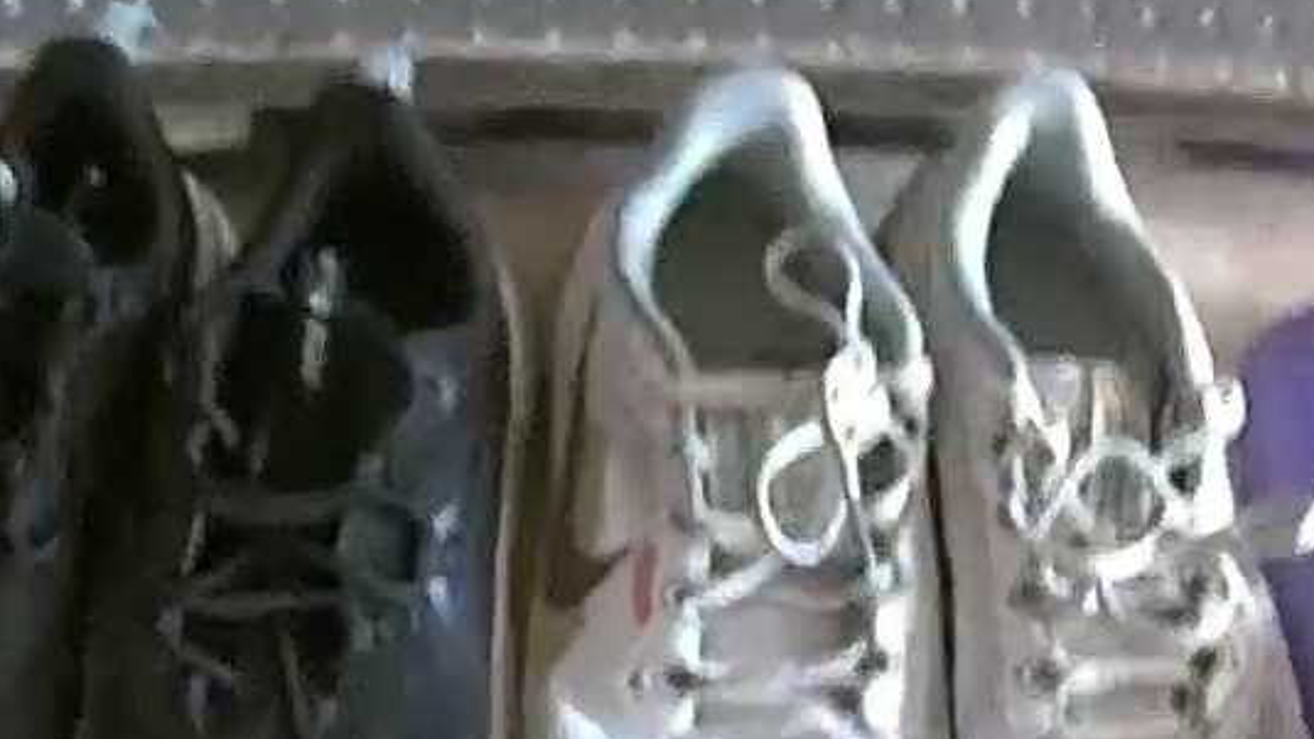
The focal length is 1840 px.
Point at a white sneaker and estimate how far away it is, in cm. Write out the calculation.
Location: (730, 710)
Edge pixels: (538, 572), (931, 554)
Apparent size = sqrt((931 - 538)**2 + (572 - 554)**2) = 393 px
Actual size ~ 9.1 cm
Depth = focal length * actual size / apparent size = 1840 * 9.1 / 393 = 42.6 cm
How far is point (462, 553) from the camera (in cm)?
41.2
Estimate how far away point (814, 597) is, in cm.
41.6
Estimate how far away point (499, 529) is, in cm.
42.7
